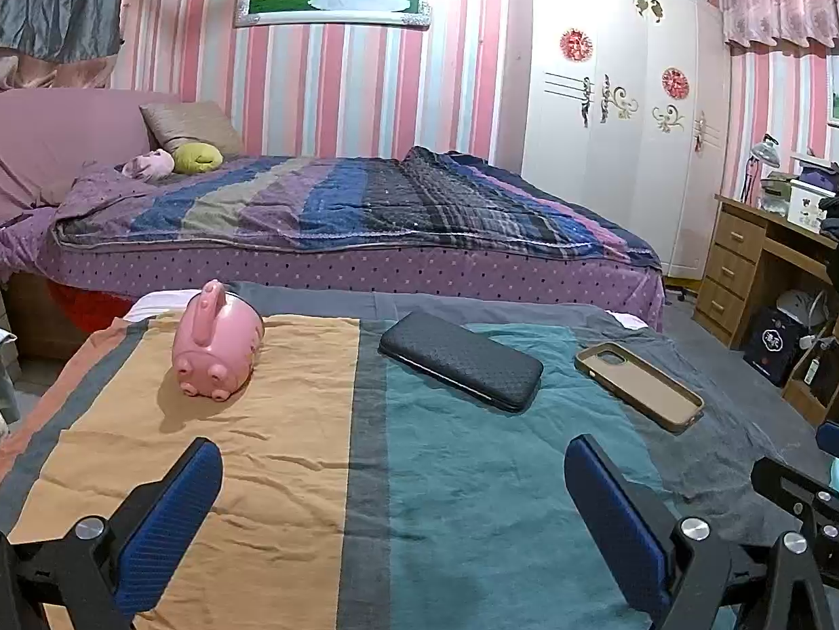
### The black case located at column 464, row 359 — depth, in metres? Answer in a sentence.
Along the camera's viewing axis, the black case located at column 464, row 359 is 0.390 m out.

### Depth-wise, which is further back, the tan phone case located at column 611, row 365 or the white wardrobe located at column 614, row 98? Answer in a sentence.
When the tan phone case located at column 611, row 365 and the white wardrobe located at column 614, row 98 are compared by camera distance, the farther is the white wardrobe.

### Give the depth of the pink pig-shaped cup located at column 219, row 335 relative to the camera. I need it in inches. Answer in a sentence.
The pink pig-shaped cup located at column 219, row 335 is at a depth of 12.3 in.

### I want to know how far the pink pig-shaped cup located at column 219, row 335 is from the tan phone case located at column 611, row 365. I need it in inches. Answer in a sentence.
A string stretched from the pink pig-shaped cup located at column 219, row 335 to the tan phone case located at column 611, row 365 would measure 15.5 in.

